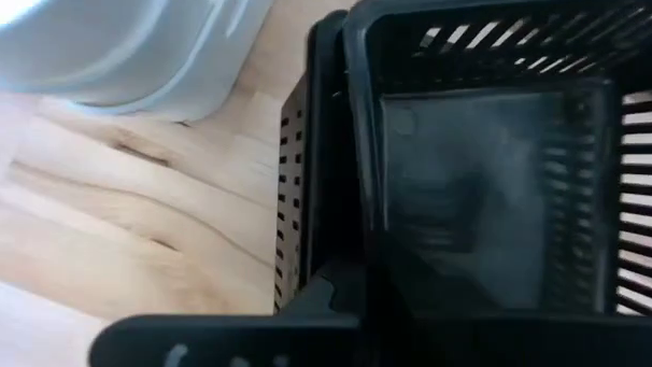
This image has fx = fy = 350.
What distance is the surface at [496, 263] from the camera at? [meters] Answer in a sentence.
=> The camera is 0.168 m from the surface at [496, 263].
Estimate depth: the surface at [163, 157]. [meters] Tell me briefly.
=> Roughly 0.168 m.
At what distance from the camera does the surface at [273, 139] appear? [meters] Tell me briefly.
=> Approximately 0.173 m.
